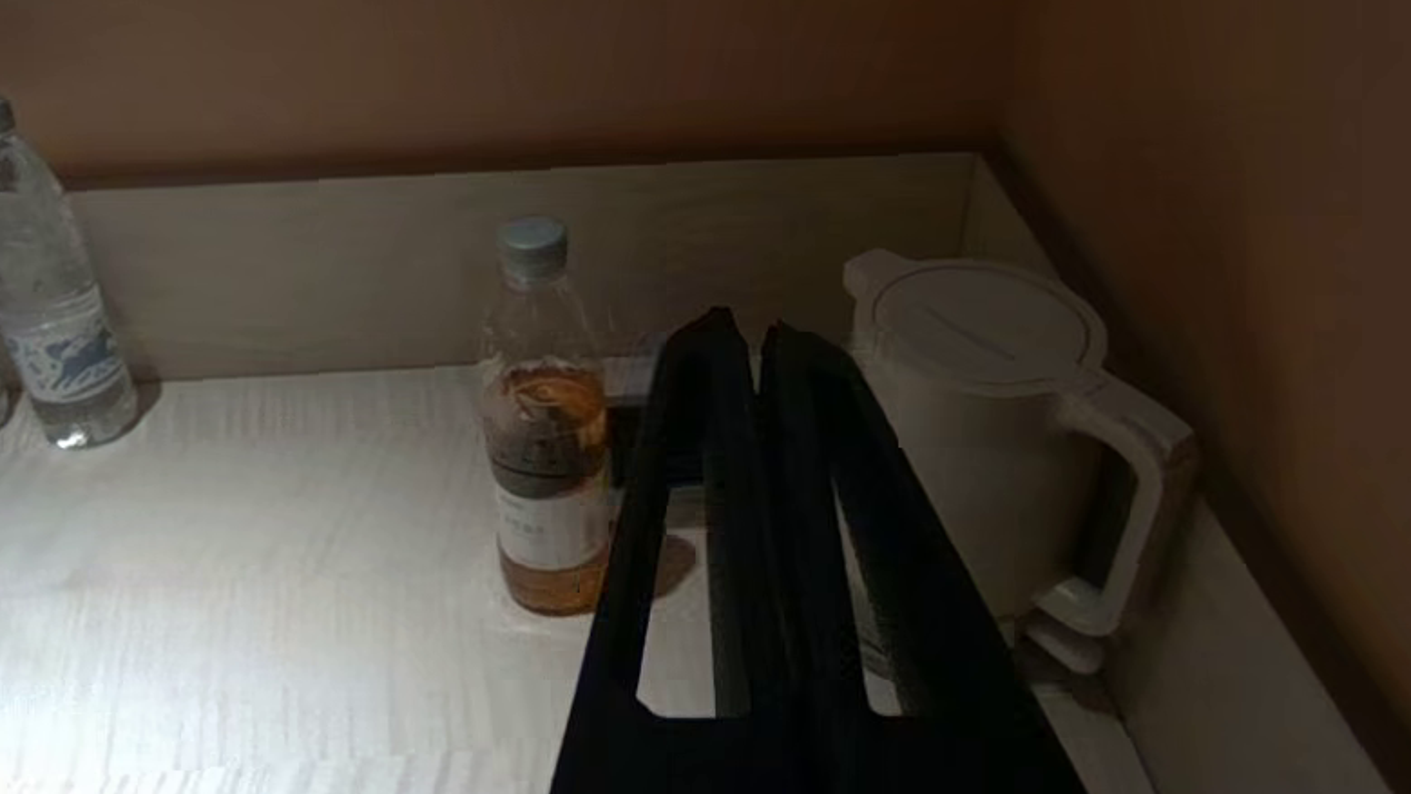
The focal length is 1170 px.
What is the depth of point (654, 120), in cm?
75.0
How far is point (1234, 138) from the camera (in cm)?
49.5
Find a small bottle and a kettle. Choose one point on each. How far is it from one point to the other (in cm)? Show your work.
Small bottle: pixel (542, 370), depth ~ 55.5 cm
Kettle: pixel (977, 338), depth ~ 53.7 cm
Gap across the image ~ 20.2 cm
Depth gap = 55.5 - 53.7 = 1.8 cm
Straight-line distance = sqrt(gap across the image**2 + depth gap**2) = sqrt(20.2**2 + 1.8**2) = 20.3 cm
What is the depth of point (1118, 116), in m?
0.597
